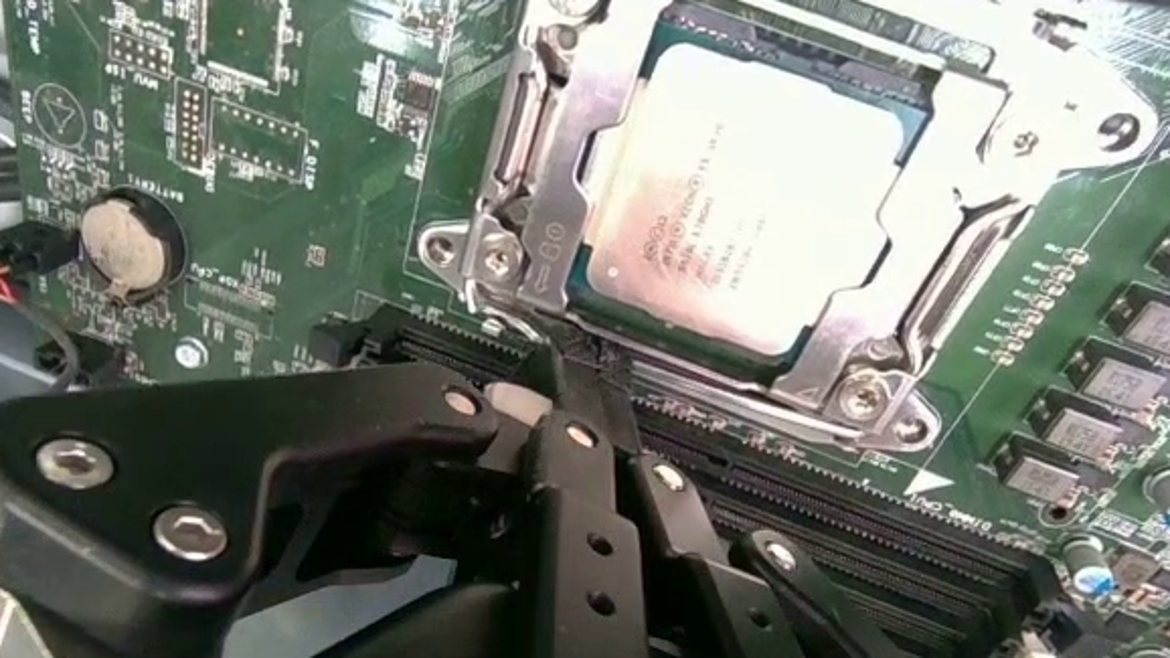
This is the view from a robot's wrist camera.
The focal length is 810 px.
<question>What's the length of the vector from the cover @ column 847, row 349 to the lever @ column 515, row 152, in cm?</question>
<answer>6.5 cm</answer>
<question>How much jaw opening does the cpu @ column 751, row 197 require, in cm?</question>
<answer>4.4 cm</answer>
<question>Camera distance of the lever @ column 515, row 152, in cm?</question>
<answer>13.5 cm</answer>
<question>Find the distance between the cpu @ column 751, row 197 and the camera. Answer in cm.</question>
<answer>12.7 cm</answer>
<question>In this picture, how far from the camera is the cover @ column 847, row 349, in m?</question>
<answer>0.137 m</answer>
